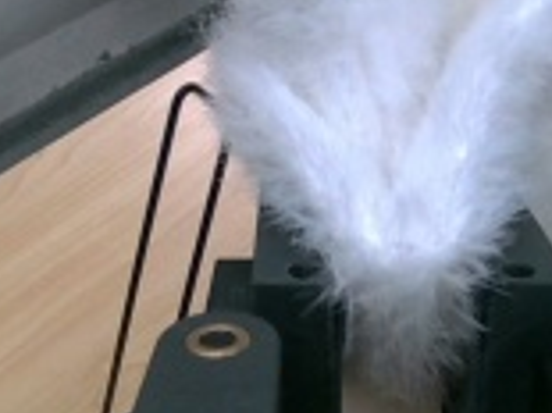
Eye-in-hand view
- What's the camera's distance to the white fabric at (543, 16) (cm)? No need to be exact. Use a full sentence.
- The white fabric at (543, 16) lies at roughly 9 cm from the camera.
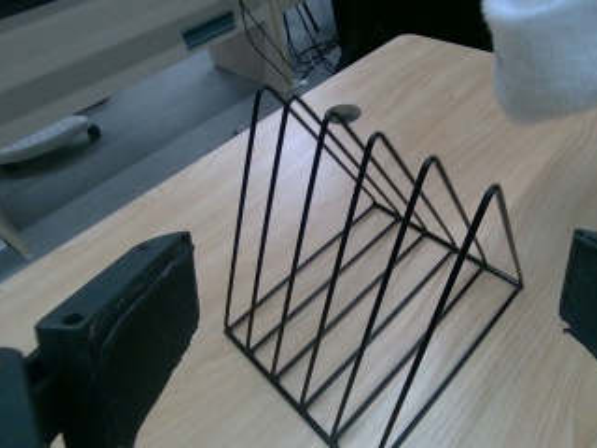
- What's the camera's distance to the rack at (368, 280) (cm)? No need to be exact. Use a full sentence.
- The rack at (368, 280) lies at roughly 35 cm from the camera.
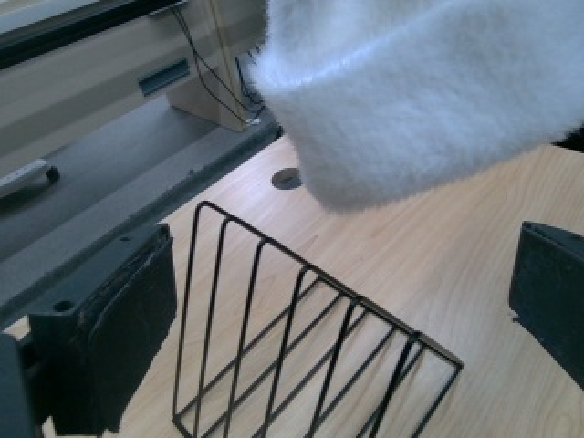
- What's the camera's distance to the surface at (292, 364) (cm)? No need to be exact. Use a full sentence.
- The surface at (292, 364) lies at roughly 35 cm from the camera.
